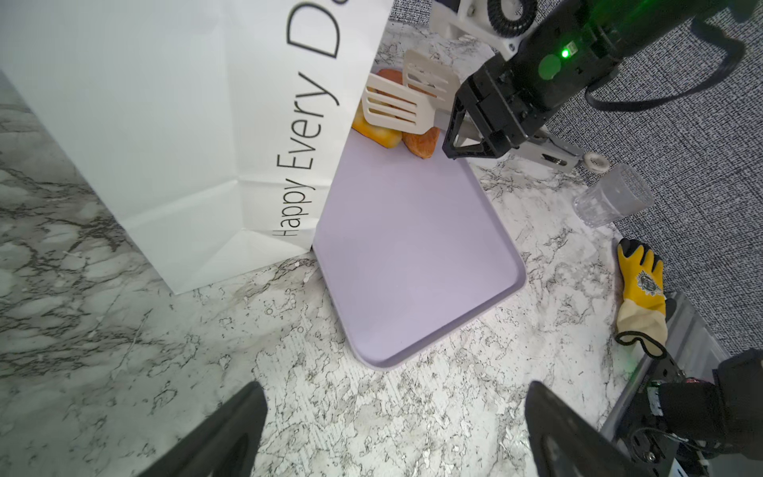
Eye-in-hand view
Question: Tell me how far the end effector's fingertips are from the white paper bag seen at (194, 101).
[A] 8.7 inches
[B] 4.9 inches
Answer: B

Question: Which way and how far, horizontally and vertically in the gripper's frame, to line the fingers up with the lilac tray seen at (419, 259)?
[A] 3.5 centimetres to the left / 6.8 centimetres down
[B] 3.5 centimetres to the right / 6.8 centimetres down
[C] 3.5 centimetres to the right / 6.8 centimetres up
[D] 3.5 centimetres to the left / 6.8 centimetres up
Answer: B

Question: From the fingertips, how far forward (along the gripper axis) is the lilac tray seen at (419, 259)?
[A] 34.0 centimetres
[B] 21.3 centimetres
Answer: B

